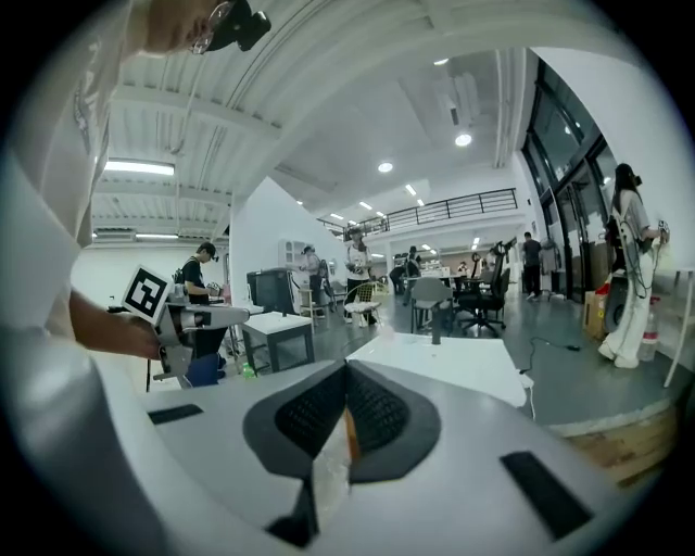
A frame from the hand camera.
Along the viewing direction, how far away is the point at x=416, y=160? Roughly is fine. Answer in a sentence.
Along the camera's viewing axis, the point at x=416, y=160 is 5.4 m out.

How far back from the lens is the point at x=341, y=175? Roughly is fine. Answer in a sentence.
The estimated depth of the point at x=341, y=175 from the camera is 6.5 m.

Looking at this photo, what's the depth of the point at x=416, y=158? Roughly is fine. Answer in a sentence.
The point at x=416, y=158 sits 5.4 m from the camera.

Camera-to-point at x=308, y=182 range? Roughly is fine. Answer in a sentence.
The range from the camera to the point at x=308, y=182 is 6.6 m.

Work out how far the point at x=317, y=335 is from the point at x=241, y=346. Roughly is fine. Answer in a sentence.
Going straight from the point at x=317, y=335 to the point at x=241, y=346 covers 1.3 m.

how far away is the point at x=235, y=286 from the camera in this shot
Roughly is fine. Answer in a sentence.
Relative to the camera, the point at x=235, y=286 sits at a depth of 2.4 m.

